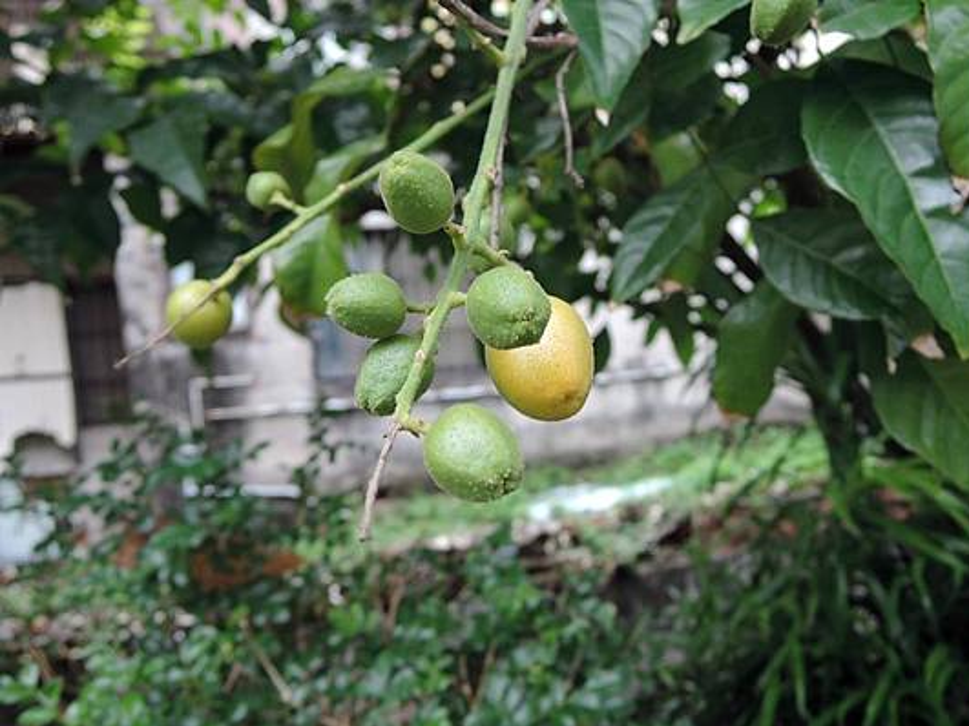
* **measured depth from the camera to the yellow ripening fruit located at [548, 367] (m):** 0.321
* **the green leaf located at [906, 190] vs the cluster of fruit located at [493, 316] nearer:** cluster of fruit
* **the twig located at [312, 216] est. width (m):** 0.003
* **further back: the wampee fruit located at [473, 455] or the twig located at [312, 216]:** twig
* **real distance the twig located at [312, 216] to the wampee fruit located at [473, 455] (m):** 0.088
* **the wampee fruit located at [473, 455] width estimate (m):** 0.021
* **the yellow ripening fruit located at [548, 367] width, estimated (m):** 0.023
